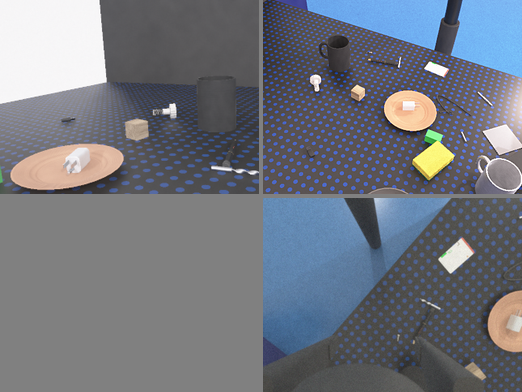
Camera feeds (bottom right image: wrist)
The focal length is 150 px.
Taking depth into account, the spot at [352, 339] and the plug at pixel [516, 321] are 18.0 in apart.
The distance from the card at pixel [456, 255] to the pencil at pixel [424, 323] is 8.1 in.
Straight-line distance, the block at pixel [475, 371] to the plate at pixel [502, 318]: 6.7 in.
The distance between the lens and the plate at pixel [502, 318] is 17.9 in.
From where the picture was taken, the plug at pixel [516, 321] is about 16.9 in away.
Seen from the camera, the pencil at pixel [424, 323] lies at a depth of 17.3 in.
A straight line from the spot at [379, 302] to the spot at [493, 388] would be 17.5 in long.
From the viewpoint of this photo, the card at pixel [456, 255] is 17.0 in away.
